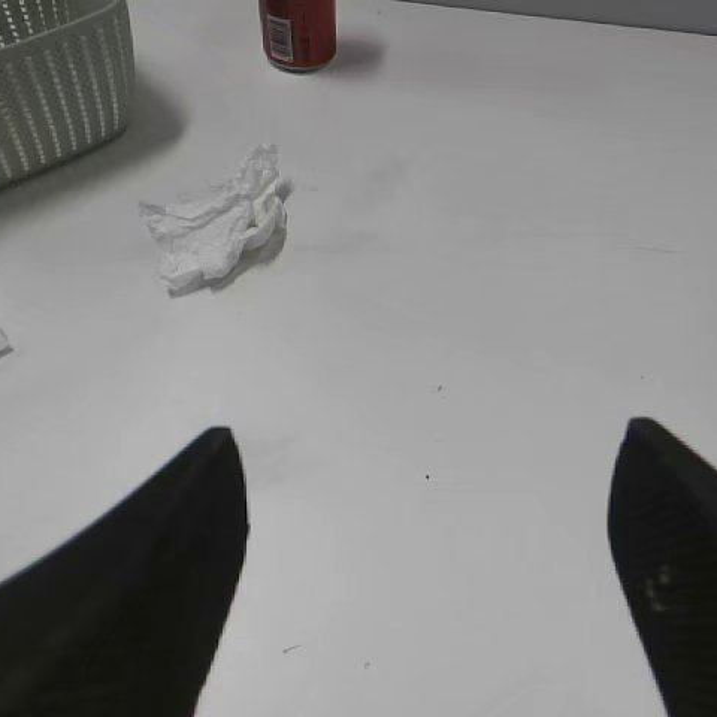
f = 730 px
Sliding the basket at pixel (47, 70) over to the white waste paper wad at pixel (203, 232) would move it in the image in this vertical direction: down.
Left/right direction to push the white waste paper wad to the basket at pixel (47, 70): left.
